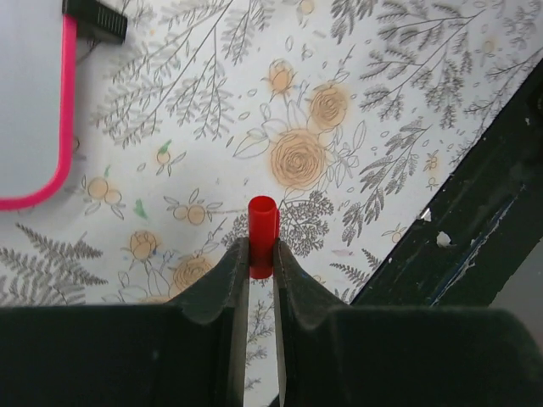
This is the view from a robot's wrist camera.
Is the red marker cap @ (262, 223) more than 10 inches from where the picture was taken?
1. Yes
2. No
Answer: 2. No
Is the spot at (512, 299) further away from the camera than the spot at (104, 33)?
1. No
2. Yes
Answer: 2. Yes
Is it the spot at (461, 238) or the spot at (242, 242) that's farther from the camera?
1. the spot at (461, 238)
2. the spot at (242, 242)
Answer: 1. the spot at (461, 238)
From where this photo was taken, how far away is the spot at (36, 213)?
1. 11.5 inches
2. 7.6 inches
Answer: 2. 7.6 inches
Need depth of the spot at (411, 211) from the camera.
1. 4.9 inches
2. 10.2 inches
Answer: 2. 10.2 inches
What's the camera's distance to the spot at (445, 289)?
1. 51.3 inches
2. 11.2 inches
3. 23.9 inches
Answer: 2. 11.2 inches
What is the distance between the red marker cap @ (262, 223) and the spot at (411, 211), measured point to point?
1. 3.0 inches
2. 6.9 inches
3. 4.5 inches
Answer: 2. 6.9 inches
